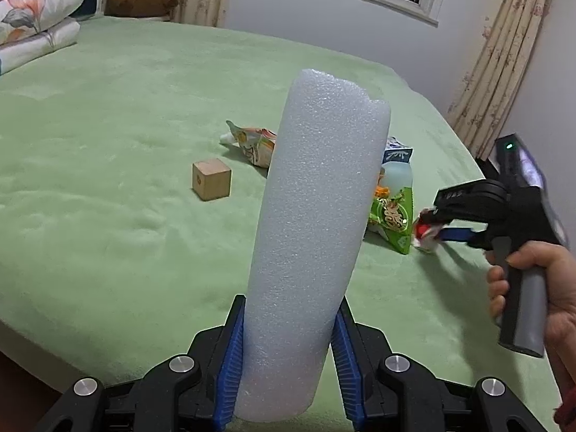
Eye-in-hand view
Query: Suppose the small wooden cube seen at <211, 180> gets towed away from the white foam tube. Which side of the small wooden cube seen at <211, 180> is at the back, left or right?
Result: right
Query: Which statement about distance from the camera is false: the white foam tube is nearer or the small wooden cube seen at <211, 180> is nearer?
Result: the small wooden cube is nearer
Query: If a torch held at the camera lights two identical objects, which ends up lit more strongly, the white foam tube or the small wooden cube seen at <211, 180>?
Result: the white foam tube
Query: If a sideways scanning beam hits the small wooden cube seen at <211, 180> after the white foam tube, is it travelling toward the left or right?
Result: left
